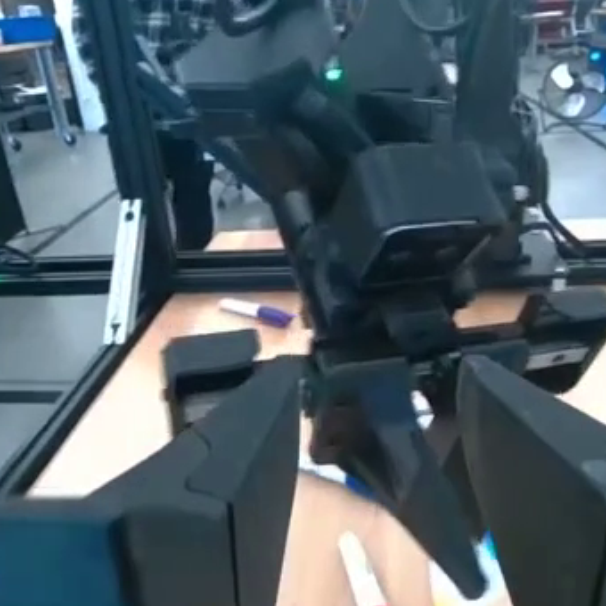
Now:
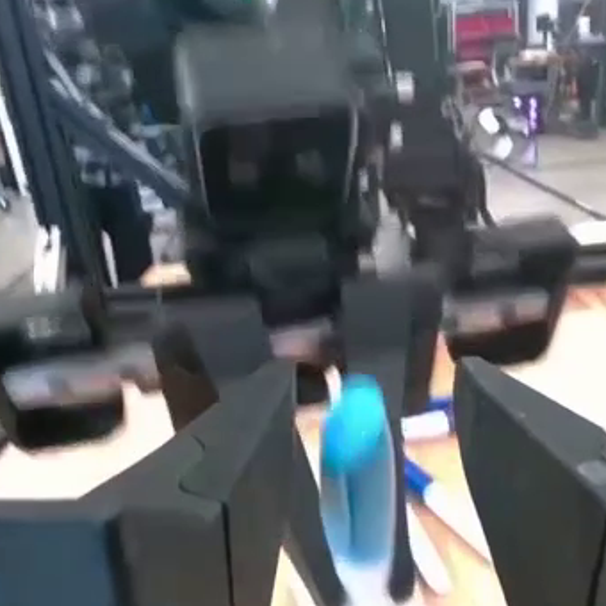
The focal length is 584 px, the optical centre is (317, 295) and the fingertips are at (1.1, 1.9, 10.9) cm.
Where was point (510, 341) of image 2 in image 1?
[552, 374]
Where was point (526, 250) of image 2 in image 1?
[580, 319]
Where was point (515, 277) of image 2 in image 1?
[568, 333]
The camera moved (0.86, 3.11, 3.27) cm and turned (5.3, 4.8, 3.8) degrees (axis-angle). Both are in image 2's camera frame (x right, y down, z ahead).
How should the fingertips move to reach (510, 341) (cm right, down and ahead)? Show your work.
Match in image 1: (552, 374)
Lens distortion: small
Without the rotation = (552, 374) rotated by (-5.3, -4.8, -3.8) degrees = (506, 413)
Disparity in y = 413 - 341 = 72 px
Pixels from centre = 413 - 295 = 118 px
Depth = (focal length · move down - pixels from centre · move ahead) / disparity = (584 · 3.11 - 118 · 3.27) / 72 = (1816.24 - 385.86) / 72 = 1430.38 / 72 = 19.9 cm
Right of the camera = (x - centre x) · depth / focal length = (510 - 317) · 19.9 / 584 = 6.6 cm
Down from the camera = (y - centre y) · depth / focal length = (341 - 295) · 19.9 / 584 = 1.6 cm
From the fingertips = (right, down, depth) - fingertips = (6.6, 1.6, 19.9) - (1.1, 1.9, 10.9) = (5.5, -0.3, 9.0) cm
Between the fingers? no
